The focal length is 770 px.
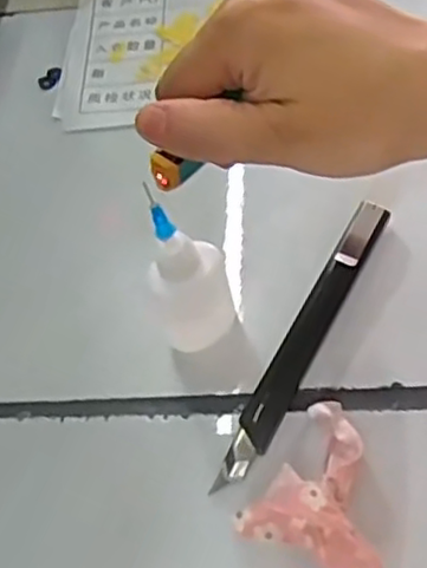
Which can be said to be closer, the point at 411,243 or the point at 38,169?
the point at 411,243

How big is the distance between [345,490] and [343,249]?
0.344 ft

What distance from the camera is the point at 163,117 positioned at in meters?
0.237

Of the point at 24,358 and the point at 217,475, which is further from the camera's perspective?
the point at 24,358

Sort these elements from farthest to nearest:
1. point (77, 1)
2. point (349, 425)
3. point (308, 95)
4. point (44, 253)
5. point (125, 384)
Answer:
point (77, 1) > point (44, 253) > point (125, 384) > point (349, 425) > point (308, 95)

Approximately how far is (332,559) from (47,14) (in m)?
0.348

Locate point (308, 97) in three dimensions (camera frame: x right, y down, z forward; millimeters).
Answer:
(28, -56, 228)

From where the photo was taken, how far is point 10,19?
47.0 cm

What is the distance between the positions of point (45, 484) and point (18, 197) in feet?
0.474

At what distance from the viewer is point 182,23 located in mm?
445

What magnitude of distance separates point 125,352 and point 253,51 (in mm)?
160

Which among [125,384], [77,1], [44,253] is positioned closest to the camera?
[125,384]

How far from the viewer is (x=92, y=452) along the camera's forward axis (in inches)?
12.85

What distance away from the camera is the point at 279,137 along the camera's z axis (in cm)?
23.3

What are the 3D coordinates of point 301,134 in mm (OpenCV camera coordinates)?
(27, -46, 233)

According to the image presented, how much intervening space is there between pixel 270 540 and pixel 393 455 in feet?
0.186

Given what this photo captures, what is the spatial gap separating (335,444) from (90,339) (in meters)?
0.117

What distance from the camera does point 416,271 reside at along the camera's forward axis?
1.111 feet

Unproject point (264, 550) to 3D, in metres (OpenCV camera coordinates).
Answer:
(0.019, 0.099, 0.298)

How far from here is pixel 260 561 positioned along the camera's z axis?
0.297 m

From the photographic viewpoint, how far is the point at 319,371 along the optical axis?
12.79 inches

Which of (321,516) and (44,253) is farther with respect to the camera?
(44,253)

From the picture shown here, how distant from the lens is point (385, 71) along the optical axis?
0.761 feet
